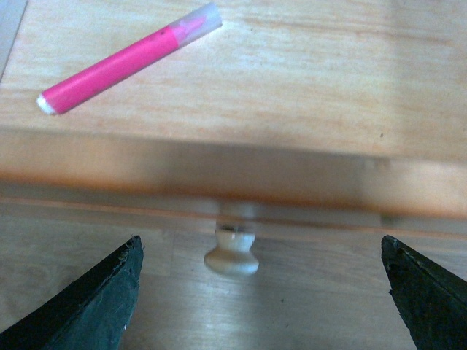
longest extent of the pink marker at <128, 59>: 0.130 m
the pink marker at <128, 59> camera range: 0.179 m
